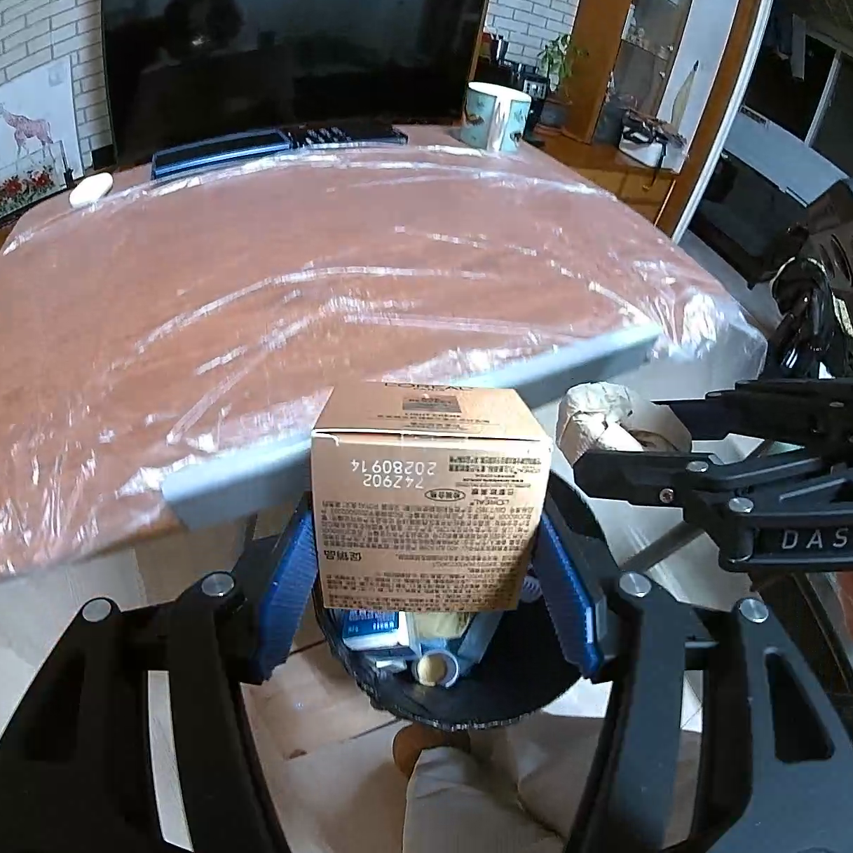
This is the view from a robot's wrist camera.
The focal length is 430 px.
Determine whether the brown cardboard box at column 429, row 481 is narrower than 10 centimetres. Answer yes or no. Yes.
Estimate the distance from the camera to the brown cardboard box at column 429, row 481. I'd say 9.7 centimetres.
